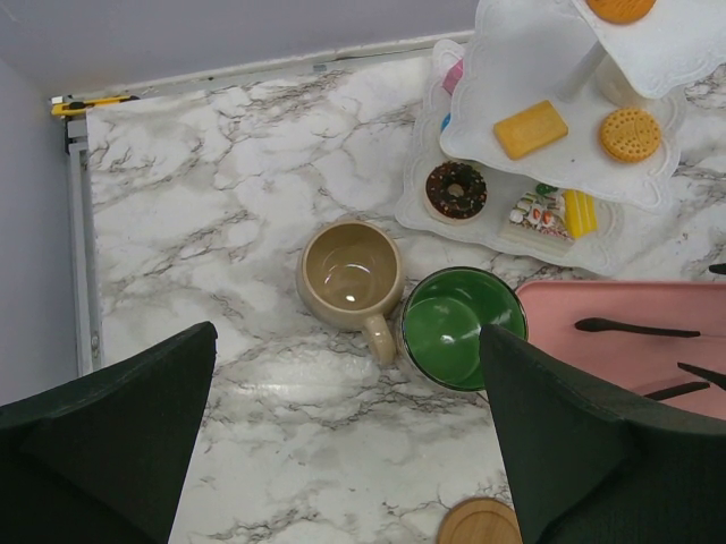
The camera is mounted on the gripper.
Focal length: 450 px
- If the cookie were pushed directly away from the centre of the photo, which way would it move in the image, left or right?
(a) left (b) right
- b
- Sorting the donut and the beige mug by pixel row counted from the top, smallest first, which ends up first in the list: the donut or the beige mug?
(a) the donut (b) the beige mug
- a
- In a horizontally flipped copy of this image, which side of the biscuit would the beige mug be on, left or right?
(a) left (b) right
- b
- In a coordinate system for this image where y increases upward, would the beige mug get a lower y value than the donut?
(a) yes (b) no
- a
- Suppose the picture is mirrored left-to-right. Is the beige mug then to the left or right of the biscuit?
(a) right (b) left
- a
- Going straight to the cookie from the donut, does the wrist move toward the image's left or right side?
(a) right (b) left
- a
